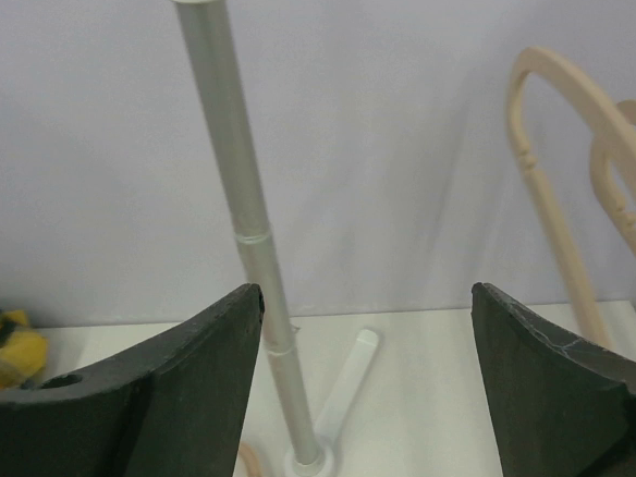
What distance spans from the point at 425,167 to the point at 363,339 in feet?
0.814

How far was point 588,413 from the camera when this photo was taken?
2.62 inches

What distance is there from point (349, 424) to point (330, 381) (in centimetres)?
6.0

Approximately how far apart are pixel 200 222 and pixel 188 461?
0.486m

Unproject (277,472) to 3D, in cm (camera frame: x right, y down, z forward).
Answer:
(-4.4, 26.3, 53.6)

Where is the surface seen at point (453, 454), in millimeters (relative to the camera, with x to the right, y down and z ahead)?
(157, 250, 529)

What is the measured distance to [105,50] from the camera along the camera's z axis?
427 millimetres

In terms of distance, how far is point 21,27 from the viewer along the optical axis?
415 millimetres

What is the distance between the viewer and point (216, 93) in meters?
0.207

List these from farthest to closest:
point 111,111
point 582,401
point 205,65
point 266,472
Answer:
point 266,472 > point 111,111 > point 205,65 > point 582,401

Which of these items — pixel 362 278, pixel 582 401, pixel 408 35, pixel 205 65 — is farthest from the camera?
pixel 362 278

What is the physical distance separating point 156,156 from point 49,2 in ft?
0.504

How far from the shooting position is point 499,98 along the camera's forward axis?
0.444m

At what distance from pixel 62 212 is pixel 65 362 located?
22.5 cm

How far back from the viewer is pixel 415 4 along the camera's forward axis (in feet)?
1.274

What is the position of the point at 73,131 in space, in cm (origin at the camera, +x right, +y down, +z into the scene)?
(-23.5, -10.4, 48.3)

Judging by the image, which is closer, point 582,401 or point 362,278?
point 582,401

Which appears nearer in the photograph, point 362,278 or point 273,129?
point 273,129

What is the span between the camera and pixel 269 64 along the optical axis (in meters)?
0.430

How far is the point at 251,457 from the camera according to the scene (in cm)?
54.5

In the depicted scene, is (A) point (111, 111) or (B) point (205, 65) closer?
(B) point (205, 65)

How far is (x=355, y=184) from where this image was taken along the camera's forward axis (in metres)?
0.521

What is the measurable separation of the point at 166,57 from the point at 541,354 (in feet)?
1.397
